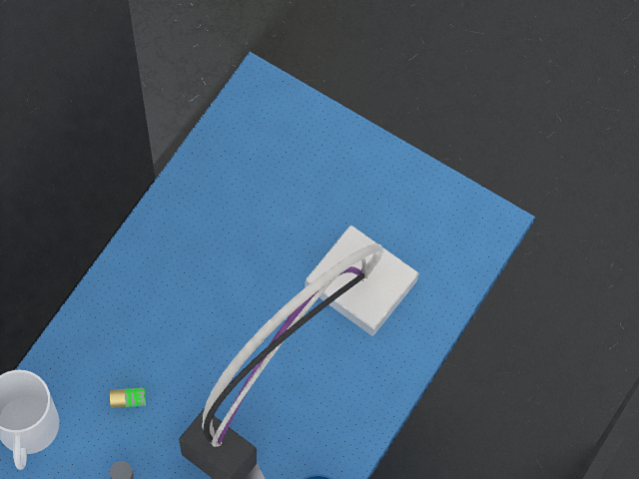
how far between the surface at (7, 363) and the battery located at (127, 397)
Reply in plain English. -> About 0.89 meters, straight-line.
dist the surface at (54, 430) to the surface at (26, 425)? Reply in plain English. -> My estimate is 0.05 meters.
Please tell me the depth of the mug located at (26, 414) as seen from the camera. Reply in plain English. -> I'd say 2.55 meters.
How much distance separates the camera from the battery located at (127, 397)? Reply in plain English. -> Roughly 2.54 meters.
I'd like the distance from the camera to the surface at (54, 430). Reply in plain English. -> 2.52 meters from the camera.
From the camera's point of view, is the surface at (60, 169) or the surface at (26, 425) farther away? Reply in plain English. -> That's the surface at (60, 169).
